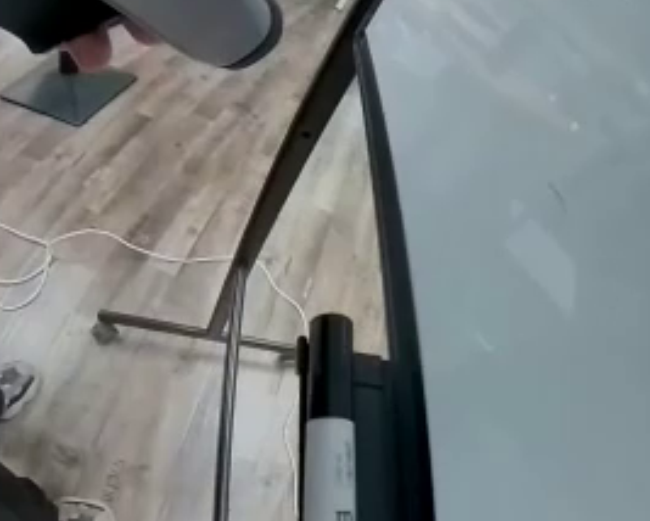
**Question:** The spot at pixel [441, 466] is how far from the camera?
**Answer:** about 10.6 centimeters

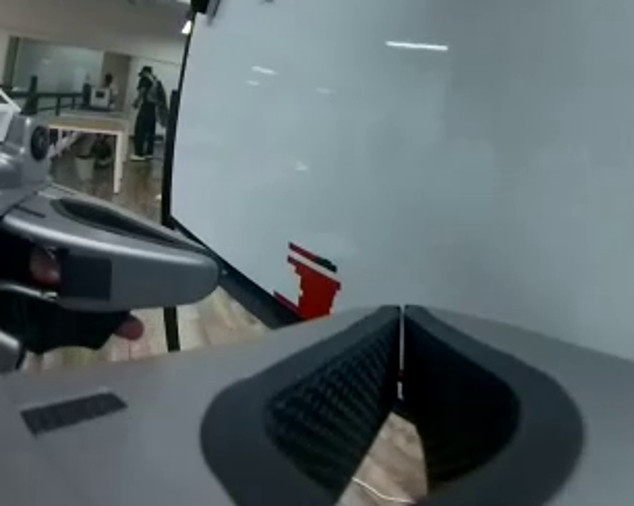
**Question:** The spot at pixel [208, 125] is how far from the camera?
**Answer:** about 61.4 centimeters

